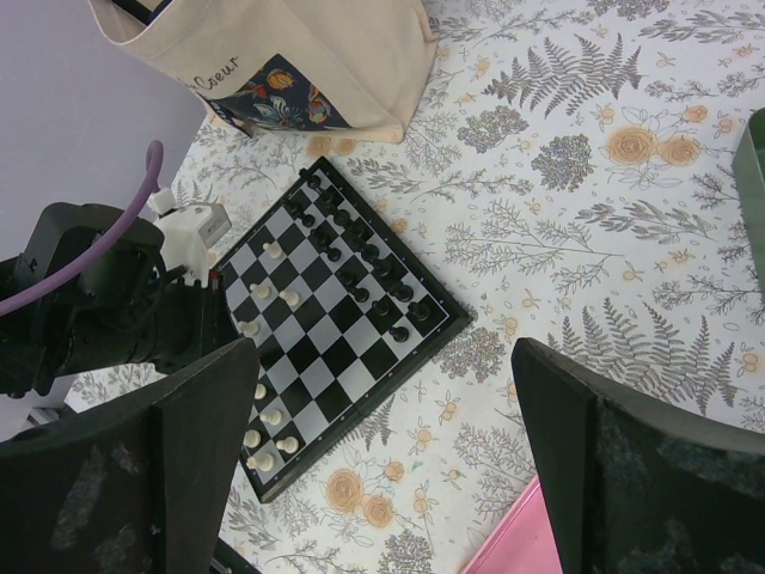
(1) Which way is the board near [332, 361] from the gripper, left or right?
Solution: Left.
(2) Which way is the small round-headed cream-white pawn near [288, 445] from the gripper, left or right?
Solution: Left.
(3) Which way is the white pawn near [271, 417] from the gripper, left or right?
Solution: Left.
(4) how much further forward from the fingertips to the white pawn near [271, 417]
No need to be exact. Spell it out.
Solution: Thirteen centimetres.
